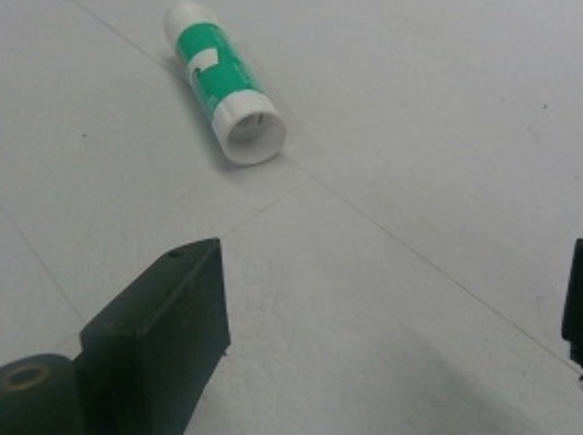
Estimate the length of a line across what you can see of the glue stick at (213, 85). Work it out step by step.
Real size ≈ 2.2 cm
Edges: (196, 94), (246, 70)
Size in pixels = √((246 − 196)² + (94 − 70)²) = 55 px
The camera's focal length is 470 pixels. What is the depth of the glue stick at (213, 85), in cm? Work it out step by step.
Depth = focal length × real size ÷ size in pixels = 470 × 2.2 ÷ 55 = 18.8 cm
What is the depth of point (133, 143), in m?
0.191
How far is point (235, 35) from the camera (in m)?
0.246
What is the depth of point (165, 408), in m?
0.070
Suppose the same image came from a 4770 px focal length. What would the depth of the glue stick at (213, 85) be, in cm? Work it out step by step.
Depth = focal length × real size ÷ size in pixels = 4770 × 2.2 ÷ 55 = 190.8 cm
